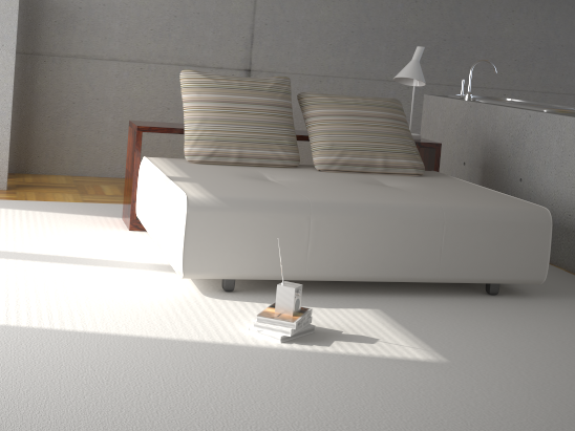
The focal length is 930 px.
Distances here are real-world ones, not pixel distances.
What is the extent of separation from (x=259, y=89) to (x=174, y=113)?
2.52 m

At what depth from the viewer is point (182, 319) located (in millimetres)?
4426

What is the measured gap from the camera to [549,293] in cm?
564

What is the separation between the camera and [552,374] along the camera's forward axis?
415cm

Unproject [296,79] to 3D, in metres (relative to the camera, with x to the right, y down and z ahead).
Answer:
(0.09, -1.32, 8.93)

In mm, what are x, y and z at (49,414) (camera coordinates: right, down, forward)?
(-808, 672, 3209)

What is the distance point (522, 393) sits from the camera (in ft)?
12.7

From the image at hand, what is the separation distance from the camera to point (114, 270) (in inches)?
205

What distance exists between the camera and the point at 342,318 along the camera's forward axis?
185 inches

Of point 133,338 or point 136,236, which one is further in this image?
point 136,236

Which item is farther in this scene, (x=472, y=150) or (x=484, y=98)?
(x=484, y=98)

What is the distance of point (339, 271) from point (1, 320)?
1799 millimetres

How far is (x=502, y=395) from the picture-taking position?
12.6 ft

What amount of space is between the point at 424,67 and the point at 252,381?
616 centimetres

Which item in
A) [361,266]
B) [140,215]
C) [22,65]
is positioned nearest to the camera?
[361,266]

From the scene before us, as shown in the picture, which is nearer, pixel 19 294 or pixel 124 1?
pixel 19 294

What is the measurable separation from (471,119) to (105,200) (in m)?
3.02

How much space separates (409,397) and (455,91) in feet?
20.3

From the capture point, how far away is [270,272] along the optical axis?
494 centimetres

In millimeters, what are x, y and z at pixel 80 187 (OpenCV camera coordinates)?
(-1773, -240, 7886)

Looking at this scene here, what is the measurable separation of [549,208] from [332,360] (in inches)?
119

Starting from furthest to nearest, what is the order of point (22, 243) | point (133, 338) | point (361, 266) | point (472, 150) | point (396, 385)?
1. point (472, 150)
2. point (22, 243)
3. point (361, 266)
4. point (133, 338)
5. point (396, 385)

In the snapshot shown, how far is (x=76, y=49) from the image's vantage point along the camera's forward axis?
826cm
